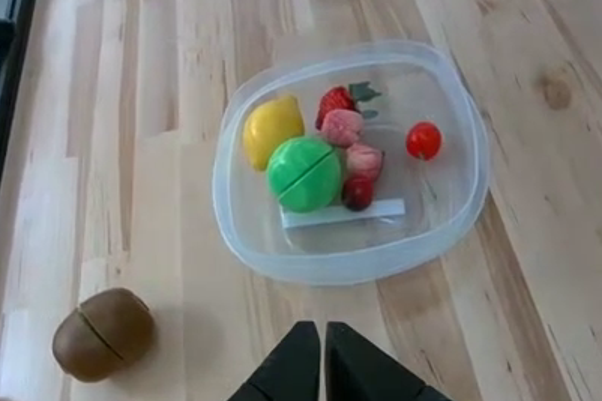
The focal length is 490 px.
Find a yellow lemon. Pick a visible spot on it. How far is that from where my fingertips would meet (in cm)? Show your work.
Where the fingertips would meet: pixel (329, 347), depth ≈ 11.0 cm
Yellow lemon: pixel (272, 129), depth ≈ 34.4 cm
Ahead = object depth - fingertip depth = 34.4 - 11.0 = 23.4 cm
Right of the fingertips ≈ -1.9 cm
Down from the fingertips ≈ -11.3 cm
Straight-line distance = √(ahead² + right² + down²) = √(23.4² + (-1.9)² + (-11.3)²) = 26.1 cm
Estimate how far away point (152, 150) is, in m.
0.409
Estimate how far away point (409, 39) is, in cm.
38.6
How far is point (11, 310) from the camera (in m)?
0.377
